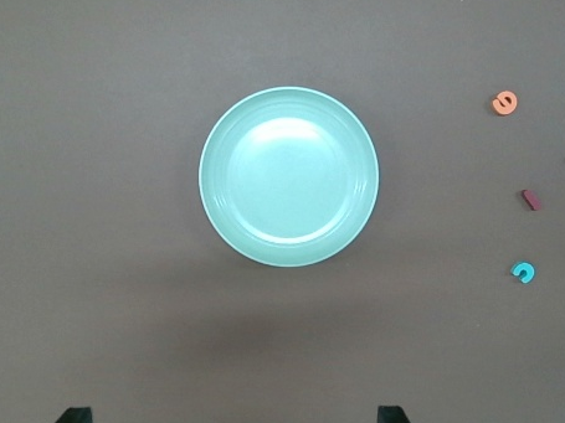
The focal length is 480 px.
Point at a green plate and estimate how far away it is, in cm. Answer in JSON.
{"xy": [289, 170], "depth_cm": 54.4}
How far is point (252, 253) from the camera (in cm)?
54.5
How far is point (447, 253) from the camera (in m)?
0.57
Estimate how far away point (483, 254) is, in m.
0.57
